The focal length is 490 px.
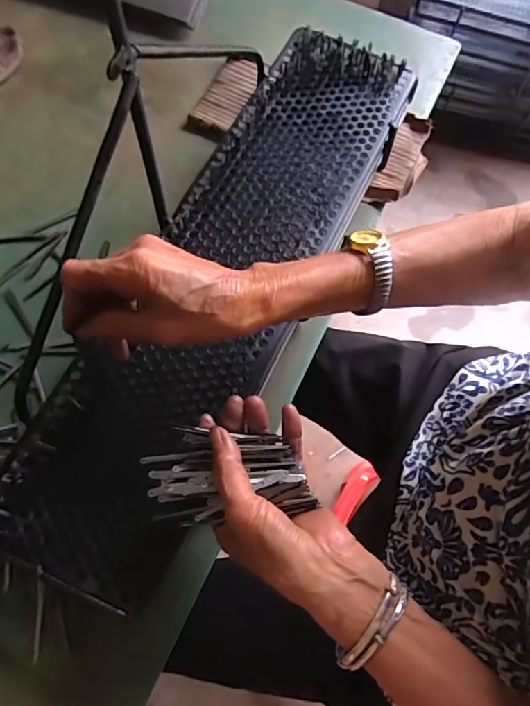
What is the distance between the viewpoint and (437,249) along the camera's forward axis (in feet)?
1.232

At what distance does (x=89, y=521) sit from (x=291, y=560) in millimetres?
171

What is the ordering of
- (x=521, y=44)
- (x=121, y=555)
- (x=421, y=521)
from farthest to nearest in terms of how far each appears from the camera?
(x=521, y=44), (x=421, y=521), (x=121, y=555)

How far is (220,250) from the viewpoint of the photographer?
466 mm

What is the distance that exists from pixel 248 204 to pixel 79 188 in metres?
0.213

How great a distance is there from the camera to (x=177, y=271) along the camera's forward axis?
32.1 cm

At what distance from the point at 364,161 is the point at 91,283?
0.326m

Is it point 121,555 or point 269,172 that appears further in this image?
point 269,172

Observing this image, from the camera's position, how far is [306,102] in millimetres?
552

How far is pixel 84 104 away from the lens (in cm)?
63.5

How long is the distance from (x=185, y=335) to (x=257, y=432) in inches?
3.43

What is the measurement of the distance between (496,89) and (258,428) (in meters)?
1.326

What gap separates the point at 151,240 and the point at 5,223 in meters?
0.303

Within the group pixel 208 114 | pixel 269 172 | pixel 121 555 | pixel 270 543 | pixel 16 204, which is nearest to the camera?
pixel 270 543

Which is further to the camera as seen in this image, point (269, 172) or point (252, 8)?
point (252, 8)

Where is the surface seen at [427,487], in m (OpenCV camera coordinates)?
(0.144, 0.121, 0.418)

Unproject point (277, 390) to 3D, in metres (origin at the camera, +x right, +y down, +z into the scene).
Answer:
(0.012, 0.039, 0.457)

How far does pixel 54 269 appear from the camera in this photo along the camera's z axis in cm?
52.4

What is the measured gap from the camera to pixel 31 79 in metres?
0.640

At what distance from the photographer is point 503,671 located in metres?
0.317

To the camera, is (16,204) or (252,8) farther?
(252,8)

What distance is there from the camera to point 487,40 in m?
1.204

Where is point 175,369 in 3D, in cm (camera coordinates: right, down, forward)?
(-7.5, 1.7, 41.5)
